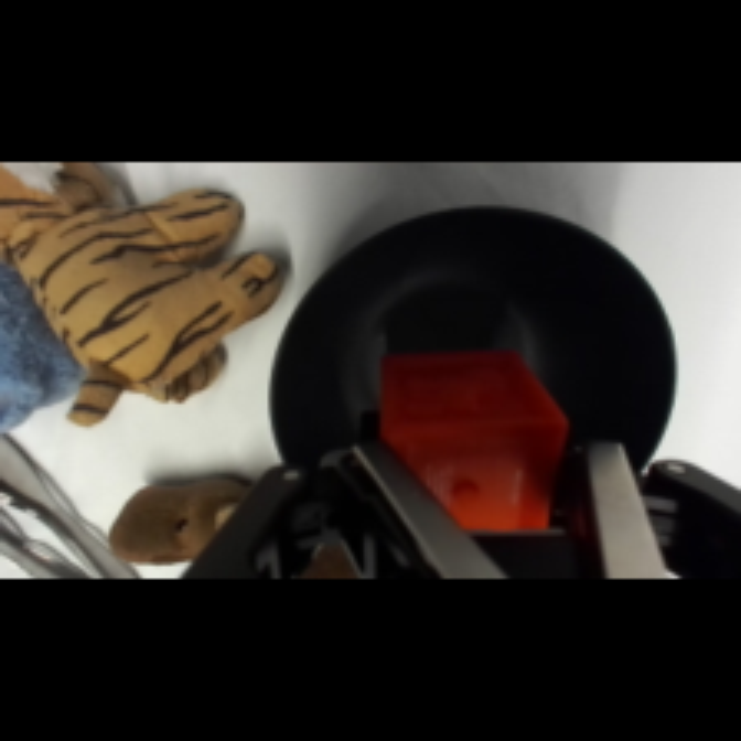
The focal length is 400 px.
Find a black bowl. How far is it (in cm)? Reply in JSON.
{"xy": [593, 329], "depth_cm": 19.0}
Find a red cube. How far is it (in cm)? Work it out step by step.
Location: (481, 435)
Edges: (388, 443), (564, 443)
Apparent span = 564 - 388 = 176 px
Physical span ≈ 5.0 cm
Depth = focal length × physical span / apparent span = 400 × 5.0 / 176 = 11.4 cm
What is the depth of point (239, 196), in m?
0.197
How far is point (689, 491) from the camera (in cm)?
9.8
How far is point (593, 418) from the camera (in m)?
0.205
